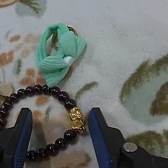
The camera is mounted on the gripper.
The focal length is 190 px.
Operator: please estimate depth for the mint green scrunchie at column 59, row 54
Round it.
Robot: 14 cm
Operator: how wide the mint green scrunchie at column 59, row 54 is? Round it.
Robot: 4 cm
